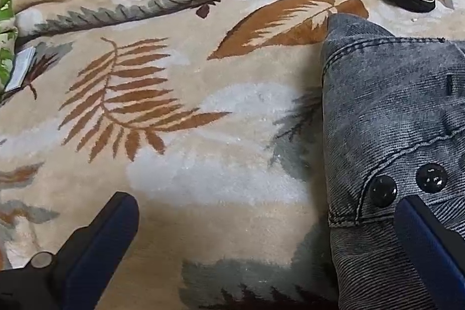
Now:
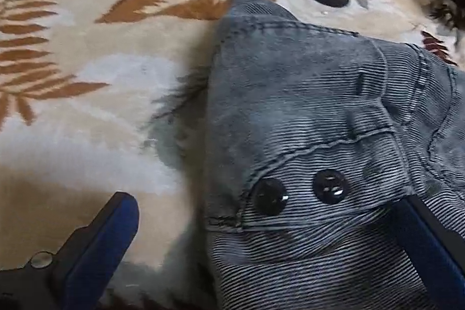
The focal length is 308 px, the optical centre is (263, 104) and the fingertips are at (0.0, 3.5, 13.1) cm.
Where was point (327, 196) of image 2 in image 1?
[430, 186]
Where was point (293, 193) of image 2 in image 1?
[401, 186]
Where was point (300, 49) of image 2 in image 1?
[396, 62]
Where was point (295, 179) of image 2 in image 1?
[401, 174]
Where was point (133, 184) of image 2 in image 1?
[265, 195]
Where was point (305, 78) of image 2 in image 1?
[403, 86]
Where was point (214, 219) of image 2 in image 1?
[336, 217]
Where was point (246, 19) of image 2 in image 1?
[345, 41]
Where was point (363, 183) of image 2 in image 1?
[459, 172]
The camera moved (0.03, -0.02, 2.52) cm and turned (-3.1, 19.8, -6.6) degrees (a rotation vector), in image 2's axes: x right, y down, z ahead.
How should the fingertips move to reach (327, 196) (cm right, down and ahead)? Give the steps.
Same point in image 1: (430, 186)
Lens distortion: too large to triangulate
Depth by eye ≈ 11.2 cm
Right of the camera ≈ 2.5 cm
Down from the camera ≈ 3.5 cm
From the fingertips = (right, down, depth) - fingertips = (2.5, 3.5, 11.2) - (0.0, 3.5, 13.1) = (2.5, 0.0, -1.9) cm
Is that point where the fingertips would close? maybe
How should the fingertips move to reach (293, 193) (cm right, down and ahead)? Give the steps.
Same point in image 1: (401, 186)
Lens distortion: too large to triangulate
Depth by eye ≈ 11.1 cm
Right of the camera = (x - centre x) * depth / focal length = (293 - 263) * 11.1 / 308 = 1.1 cm
Down from the camera = (y - centre y) * depth / focal length = (193 - 104) * 11.1 / 308 = 3.2 cm
From the fingertips = (right, down, depth) - fingertips = (1.1, 3.2, 11.1) - (0.0, 3.5, 13.1) = (1.1, -0.3, -2.0) cm
Is that point where the fingertips would close? yes
